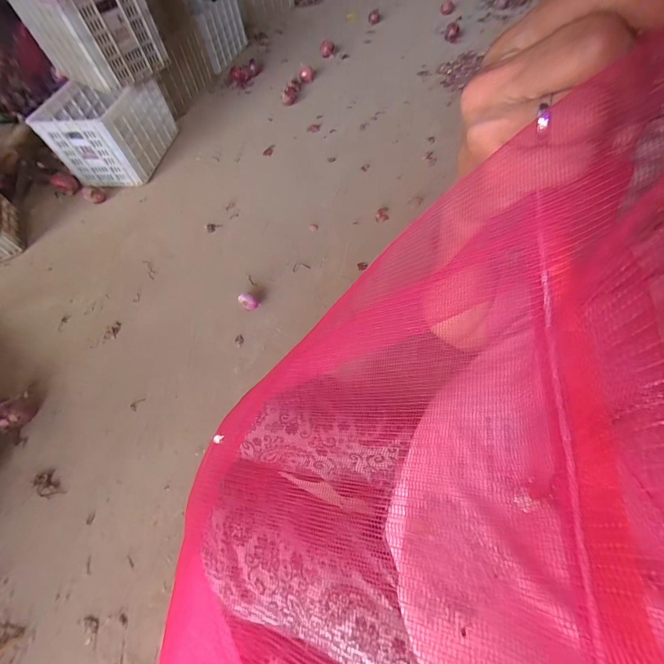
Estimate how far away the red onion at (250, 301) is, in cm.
100.9
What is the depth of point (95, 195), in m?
1.314
